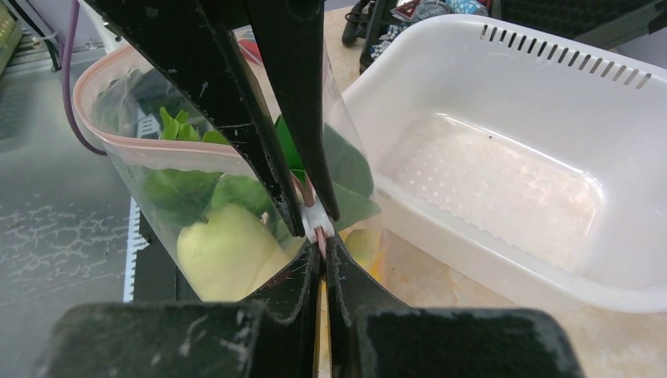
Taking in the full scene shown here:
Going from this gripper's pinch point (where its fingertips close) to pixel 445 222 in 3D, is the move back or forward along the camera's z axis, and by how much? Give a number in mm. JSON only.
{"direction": "forward", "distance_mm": 132}

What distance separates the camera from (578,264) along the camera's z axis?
0.400 m

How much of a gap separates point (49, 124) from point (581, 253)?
843 mm

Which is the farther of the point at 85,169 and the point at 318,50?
the point at 85,169

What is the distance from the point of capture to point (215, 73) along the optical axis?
0.077 m

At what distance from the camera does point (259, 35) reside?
0.073 metres

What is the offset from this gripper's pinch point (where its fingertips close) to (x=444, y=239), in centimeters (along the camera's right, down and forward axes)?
(11.2, 2.6, 18.4)

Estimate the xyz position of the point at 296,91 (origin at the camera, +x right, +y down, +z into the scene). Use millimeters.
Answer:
(-10, -25, 86)

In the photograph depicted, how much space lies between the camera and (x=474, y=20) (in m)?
0.420

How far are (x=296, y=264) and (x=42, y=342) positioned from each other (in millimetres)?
464

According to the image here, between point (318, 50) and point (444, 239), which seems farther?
point (444, 239)

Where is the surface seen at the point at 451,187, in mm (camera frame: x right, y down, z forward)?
(160, -5, 464)

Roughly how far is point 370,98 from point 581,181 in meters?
0.311

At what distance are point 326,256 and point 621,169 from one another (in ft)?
1.527

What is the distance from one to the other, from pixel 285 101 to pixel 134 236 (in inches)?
18.16

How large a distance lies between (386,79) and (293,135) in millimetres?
352

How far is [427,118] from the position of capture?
0.530 m

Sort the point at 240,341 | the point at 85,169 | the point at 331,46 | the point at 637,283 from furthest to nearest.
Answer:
the point at 331,46 → the point at 85,169 → the point at 637,283 → the point at 240,341

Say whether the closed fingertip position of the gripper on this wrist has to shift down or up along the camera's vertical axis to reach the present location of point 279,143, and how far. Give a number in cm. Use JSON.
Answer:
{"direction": "up", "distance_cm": 3.5}

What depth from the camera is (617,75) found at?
1.212 feet

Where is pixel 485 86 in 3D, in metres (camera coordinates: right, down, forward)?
(0.210, -0.145, 0.467)

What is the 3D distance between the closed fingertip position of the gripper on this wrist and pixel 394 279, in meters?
0.282

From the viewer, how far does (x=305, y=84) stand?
8.5 centimetres

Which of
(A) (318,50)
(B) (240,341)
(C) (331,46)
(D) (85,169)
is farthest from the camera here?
(C) (331,46)

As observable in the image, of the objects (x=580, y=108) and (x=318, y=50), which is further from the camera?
(x=580, y=108)

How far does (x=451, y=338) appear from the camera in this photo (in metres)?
0.032

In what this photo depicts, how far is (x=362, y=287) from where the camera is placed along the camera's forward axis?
87mm
